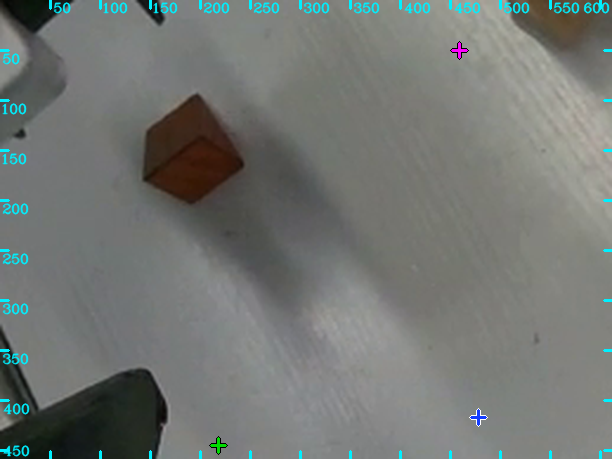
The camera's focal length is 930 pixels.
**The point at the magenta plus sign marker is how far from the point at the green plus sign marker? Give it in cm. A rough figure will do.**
19 centimeters

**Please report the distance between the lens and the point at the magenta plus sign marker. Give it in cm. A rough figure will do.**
38 centimeters

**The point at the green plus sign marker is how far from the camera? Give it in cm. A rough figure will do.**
38 centimeters

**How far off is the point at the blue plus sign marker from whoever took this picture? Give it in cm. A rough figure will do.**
35 centimeters

